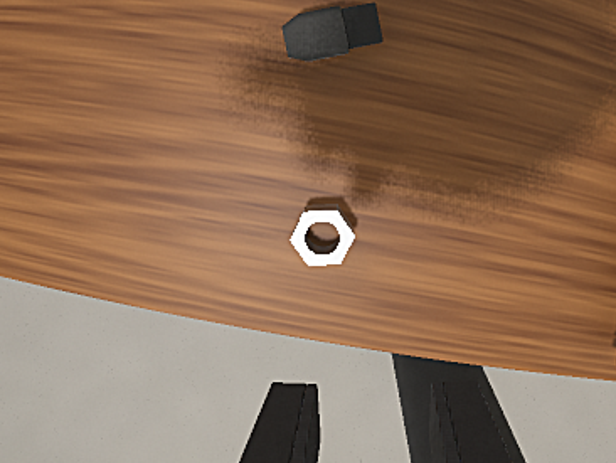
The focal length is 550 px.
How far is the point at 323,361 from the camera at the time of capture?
3.509 ft

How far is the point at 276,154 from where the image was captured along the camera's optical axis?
192mm

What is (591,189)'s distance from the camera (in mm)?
187

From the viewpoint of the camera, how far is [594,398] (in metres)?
1.065

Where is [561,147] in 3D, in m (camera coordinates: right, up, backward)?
(0.091, 0.032, -0.184)

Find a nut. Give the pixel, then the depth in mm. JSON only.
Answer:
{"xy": [322, 251], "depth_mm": 194}

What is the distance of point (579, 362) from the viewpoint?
8.16 inches

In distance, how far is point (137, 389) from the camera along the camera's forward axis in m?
1.116

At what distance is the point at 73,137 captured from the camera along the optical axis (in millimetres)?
194

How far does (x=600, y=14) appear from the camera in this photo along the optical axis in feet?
0.556

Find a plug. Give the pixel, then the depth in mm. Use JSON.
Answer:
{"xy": [332, 31], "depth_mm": 169}
